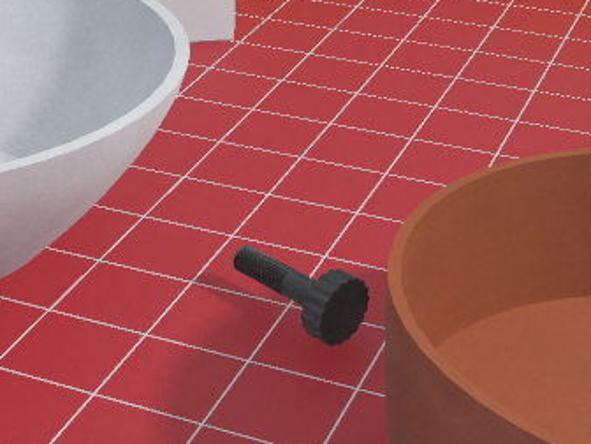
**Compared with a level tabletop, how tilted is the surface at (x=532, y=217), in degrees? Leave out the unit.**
87

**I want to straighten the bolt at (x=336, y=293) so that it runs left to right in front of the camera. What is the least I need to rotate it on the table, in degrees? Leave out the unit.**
44

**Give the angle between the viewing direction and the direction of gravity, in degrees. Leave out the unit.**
61

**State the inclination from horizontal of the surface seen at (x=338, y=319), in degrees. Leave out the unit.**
90

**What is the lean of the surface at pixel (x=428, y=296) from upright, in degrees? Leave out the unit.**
4

